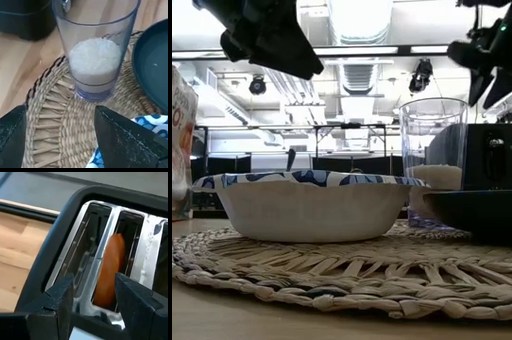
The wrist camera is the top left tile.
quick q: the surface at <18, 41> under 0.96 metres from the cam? yep
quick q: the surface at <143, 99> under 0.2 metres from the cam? nope
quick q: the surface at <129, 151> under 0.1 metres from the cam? yep
